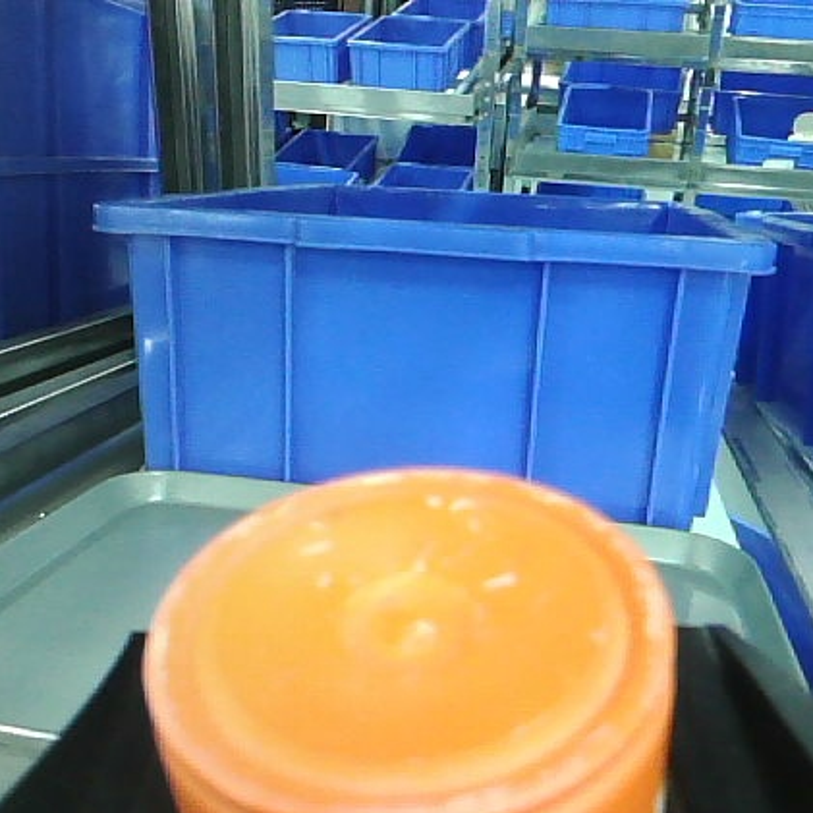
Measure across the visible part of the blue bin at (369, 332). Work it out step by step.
Real size ≈ 32.7 cm
Edges: (136, 306), (727, 372)
Size in the image = sqrt((727 - 136)^2 + (372 - 306)^2) = 595 px
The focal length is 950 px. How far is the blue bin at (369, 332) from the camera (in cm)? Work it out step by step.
Depth = focal length * real size / size in the image = 950 * 32.7 / 595 = 52.2 cm
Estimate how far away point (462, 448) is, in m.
0.547
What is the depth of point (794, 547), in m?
0.496
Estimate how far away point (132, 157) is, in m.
1.016
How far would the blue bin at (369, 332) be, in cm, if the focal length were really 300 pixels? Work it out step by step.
Depth = focal length * real size / size in the image = 300 * 32.7 / 595 = 16.5 cm
